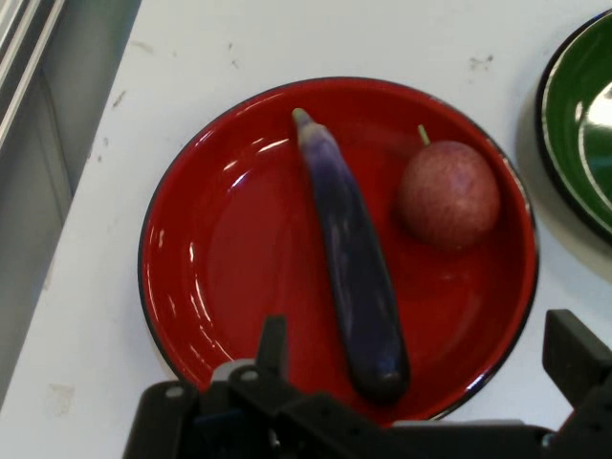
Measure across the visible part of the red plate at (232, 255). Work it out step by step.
Real size ≈ 24.1 cm
Opposite edges: (149, 207), (535, 281)
Apparent size = sqrt((535 - 149)^2 + (281 - 207)^2) = 393 px
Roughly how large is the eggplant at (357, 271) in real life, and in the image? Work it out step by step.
Real size ≈ 17.8 cm
Opposite edges: (327, 130), (386, 403)
Apparent size = sqrt((386 - 327)^2 + (403 - 130)^2) = 279 px
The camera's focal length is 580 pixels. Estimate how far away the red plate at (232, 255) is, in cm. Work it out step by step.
Depth = focal length * real size / apparent size = 580 * 24.1 / 393 = 35.6 cm
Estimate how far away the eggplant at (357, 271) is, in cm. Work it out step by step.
Depth = focal length * real size / apparent size = 580 * 17.8 / 279 = 37.0 cm
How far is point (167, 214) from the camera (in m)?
0.385
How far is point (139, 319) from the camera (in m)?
0.388
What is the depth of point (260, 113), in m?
0.406
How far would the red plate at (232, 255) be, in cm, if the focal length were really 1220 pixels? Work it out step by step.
Depth = focal length * real size / apparent size = 1220 * 24.1 / 393 = 74.8 cm
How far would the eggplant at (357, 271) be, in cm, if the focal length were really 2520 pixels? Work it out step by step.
Depth = focal length * real size / apparent size = 2520 * 17.8 / 279 = 160.8 cm
